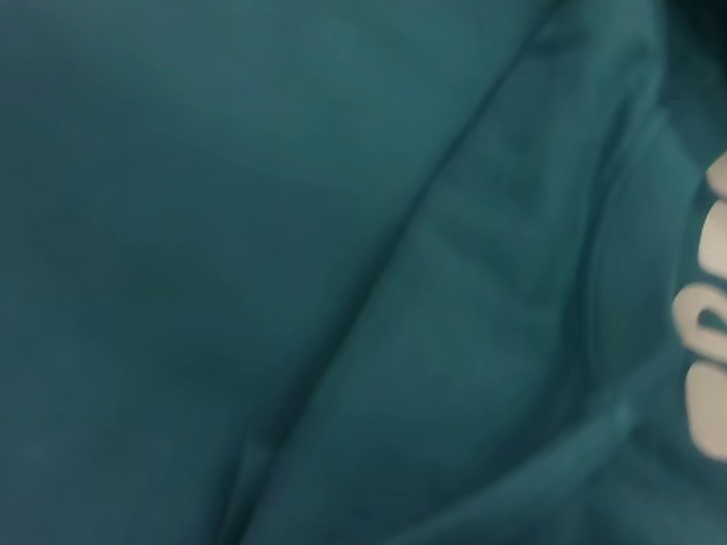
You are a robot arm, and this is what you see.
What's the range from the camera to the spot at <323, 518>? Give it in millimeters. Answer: 235mm
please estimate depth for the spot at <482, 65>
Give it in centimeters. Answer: 35.5cm
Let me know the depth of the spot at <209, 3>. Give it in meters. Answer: 0.344m
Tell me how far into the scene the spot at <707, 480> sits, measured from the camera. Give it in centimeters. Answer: 25.9cm
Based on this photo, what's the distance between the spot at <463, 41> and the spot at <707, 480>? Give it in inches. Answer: 7.2in
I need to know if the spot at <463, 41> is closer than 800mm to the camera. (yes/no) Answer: yes
